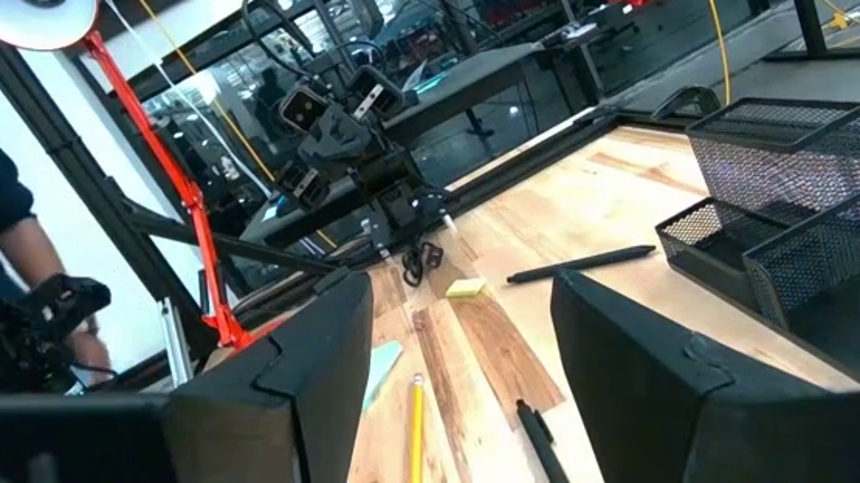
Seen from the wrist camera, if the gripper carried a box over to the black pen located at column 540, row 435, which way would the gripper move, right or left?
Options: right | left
right
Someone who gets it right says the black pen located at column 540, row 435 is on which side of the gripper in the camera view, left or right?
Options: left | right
right
